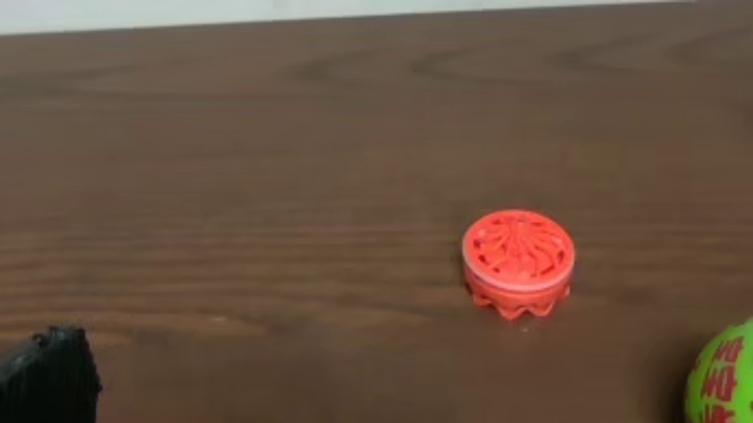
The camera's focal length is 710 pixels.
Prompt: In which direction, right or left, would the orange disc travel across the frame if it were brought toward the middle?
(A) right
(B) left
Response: B

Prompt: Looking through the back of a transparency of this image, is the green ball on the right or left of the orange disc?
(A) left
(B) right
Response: A

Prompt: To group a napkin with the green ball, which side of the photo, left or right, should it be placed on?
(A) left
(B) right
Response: B

